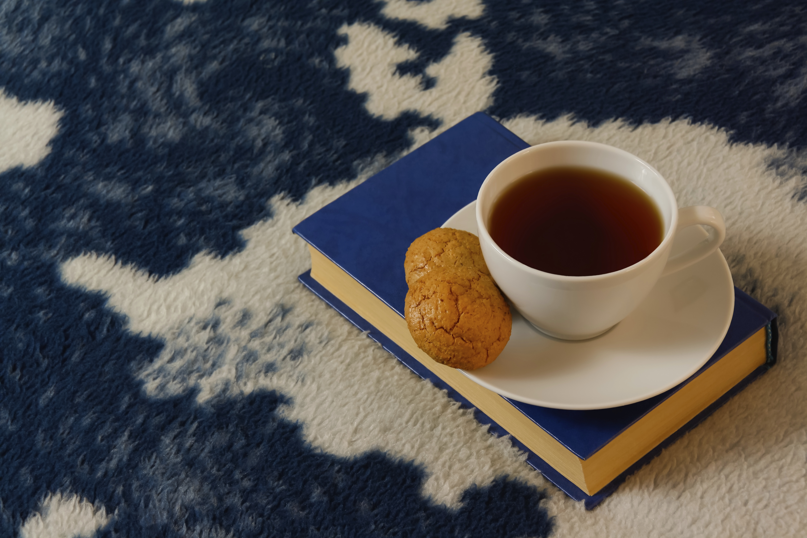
<question>distance from camera to the golden brown biscuit near 458,317 in m?</question>
<answer>The estimated depth of the golden brown biscuit near 458,317 from the camera is 0.499 m.</answer>
<question>distance from camera to point 58,252 in m?</question>
<answer>The estimated depth of point 58,252 from the camera is 0.651 m.</answer>
<question>distance from camera to point 210,333 in m?</question>
<answer>The estimated depth of point 210,333 from the camera is 0.601 m.</answer>
<question>distance from camera to the white teacup in m?</question>
<answer>The estimated depth of the white teacup from the camera is 0.481 m.</answer>
<question>distance from camera to the teacup rim in m?</question>
<answer>The estimated depth of the teacup rim from the camera is 0.476 m.</answer>
<question>distance from camera to the cup of tea in m?</question>
<answer>The estimated depth of the cup of tea from the camera is 0.520 m.</answer>
<question>How far is the white saucer from me, looking through this camera in m?</question>
<answer>The z-distance from the camera to the white saucer is 0.519 m.</answer>
<question>Camera-to-point 251,101 range in m?</question>
<answer>Point 251,101 sits 0.734 m from the camera.</answer>
